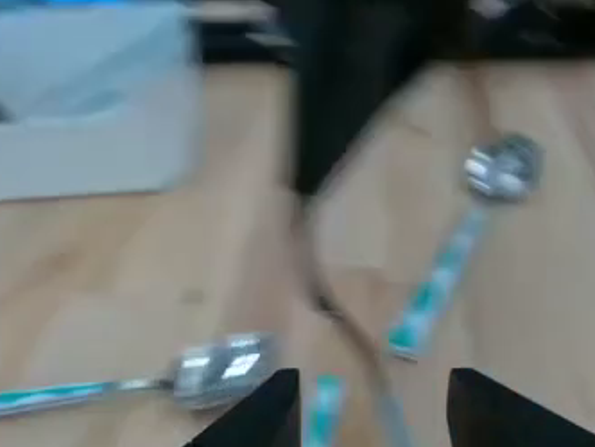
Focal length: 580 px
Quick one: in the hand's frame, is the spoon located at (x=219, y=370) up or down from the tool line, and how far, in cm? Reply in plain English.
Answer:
The gripper's vertical error to the spoon located at (x=219, y=370), expressed in its own frame, is 6.6 cm down.
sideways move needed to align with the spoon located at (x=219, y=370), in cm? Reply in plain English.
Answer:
The arm's lateral step to align the jaws with the spoon located at (x=219, y=370) is 5.7 cm to the left.
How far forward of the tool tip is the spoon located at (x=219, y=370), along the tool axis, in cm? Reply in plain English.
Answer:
The fingertips would draw even with the spoon located at (x=219, y=370) after a forward move of 13.8 cm.
